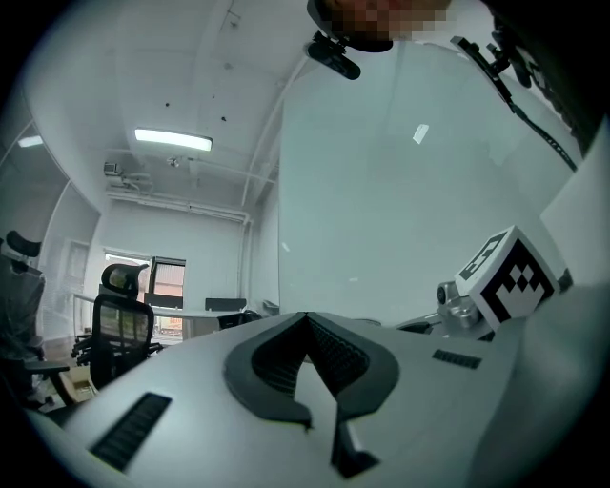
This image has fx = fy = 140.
Find the depth of the surface at <247, 289>. Tell me briefly. -> From the lens, the surface at <247, 289> is about 3.05m away.
The surface at <212, 265> is how far from the camera? Tell me briefly. -> Relative to the camera, the surface at <212, 265> sits at a depth of 2.82m.
From the camera, how far is the surface at <173, 247>? Tell me briefly. -> Looking through the camera, the surface at <173, 247> is about 2.48m away.
How far does the surface at <247, 289> sit from the surface at <173, 247>? Tell me briefly. -> From the surface at <173, 247> to the surface at <247, 289> it is 1.90m.
Distance of the surface at <211, 279> from the lens? Tell me briefly. -> Measured from the camera, the surface at <211, 279> is 2.72m away.
What depth does the camera see the surface at <242, 235> at? Tell me briefly. -> The surface at <242, 235> appears at a camera distance of 3.36m.
Along the viewing direction, how far away is the surface at <248, 287>? Tell me briefly. -> The z-distance from the camera to the surface at <248, 287> is 3.07m.
how about the surface at <237, 276>, is it farther than 1m from the camera
(Y/N) -> Y
